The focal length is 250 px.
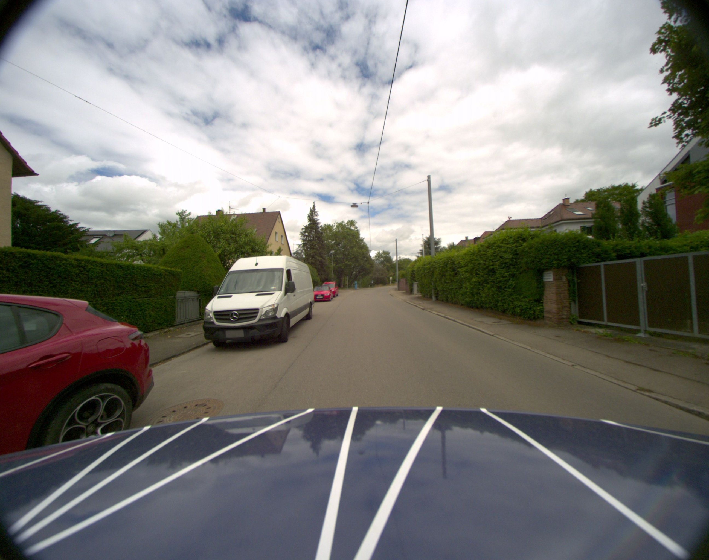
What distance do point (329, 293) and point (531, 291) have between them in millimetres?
16112

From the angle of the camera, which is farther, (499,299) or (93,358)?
(499,299)

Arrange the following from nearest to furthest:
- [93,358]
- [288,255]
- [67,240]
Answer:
[93,358] < [67,240] < [288,255]

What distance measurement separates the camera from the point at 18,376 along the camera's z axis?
5.90 feet

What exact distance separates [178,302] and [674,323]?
43.3 ft

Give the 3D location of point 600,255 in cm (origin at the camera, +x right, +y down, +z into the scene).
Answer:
(667, -74, 680)

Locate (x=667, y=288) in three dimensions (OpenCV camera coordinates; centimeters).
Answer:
(626, 11, 501)

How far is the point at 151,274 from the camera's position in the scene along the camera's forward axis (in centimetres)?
747

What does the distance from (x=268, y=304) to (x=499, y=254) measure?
832 centimetres

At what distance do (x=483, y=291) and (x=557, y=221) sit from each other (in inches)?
1099

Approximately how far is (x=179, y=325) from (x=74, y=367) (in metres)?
7.85

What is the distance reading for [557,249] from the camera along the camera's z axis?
698 centimetres

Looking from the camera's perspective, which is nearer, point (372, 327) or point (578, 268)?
point (578, 268)

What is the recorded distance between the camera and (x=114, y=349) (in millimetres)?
2526

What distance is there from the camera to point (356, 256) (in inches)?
2025

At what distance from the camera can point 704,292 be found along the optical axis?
447 centimetres

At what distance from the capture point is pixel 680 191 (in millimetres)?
4532

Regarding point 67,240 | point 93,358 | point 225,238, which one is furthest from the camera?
point 67,240

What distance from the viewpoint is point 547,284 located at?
293 inches

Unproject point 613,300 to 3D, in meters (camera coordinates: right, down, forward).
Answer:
(6.28, 0.43, 6.07)

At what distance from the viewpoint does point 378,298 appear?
84.4ft

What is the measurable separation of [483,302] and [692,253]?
19.0ft
